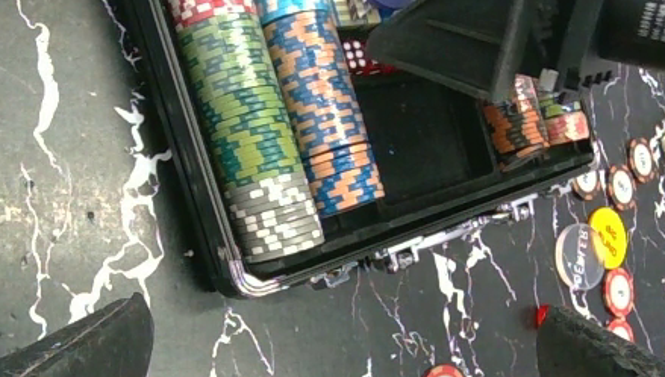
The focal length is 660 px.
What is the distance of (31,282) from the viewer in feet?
0.899

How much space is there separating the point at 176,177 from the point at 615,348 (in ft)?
0.812

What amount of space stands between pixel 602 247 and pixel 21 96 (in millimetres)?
420

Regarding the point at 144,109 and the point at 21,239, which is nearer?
the point at 21,239

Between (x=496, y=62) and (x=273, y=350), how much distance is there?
17.7cm

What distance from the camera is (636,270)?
537 mm

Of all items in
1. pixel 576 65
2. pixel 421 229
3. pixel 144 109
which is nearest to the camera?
pixel 576 65

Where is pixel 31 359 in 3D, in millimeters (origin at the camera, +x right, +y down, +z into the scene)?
(-47, 27, 102)

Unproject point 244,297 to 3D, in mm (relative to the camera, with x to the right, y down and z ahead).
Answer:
(-40, 50, 298)

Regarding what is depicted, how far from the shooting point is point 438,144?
0.412m

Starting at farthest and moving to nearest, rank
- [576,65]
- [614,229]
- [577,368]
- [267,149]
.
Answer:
[614,229], [267,149], [576,65], [577,368]

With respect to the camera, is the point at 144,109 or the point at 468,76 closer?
the point at 468,76

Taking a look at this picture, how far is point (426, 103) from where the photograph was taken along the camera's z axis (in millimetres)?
411

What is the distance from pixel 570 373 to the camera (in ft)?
0.396

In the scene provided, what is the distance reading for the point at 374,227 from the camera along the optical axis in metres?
0.331

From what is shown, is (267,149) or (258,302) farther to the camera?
(258,302)

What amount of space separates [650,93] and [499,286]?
0.281m

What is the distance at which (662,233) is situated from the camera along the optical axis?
569 millimetres

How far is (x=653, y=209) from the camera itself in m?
0.566

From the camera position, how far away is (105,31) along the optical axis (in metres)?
0.312

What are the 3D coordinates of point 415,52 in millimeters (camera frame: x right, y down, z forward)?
(38, -61, 301)

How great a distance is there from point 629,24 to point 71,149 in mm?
242

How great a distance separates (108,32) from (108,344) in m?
0.223
